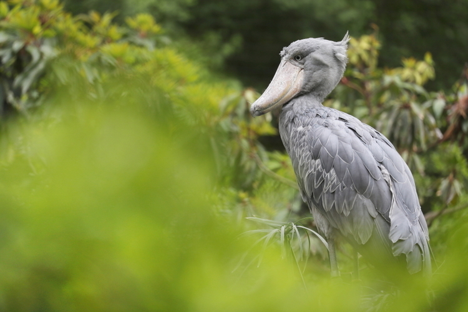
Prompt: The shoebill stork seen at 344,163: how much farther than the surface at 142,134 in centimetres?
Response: 116.7 cm.

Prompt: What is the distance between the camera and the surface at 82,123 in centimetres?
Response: 108.2 cm.

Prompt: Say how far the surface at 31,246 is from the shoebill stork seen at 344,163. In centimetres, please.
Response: 134.3 cm.

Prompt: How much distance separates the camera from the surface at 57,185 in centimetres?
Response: 106.1 cm.

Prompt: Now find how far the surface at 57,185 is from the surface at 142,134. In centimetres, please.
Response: 14.6 cm.

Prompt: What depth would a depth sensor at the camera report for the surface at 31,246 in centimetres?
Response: 106.8 cm.

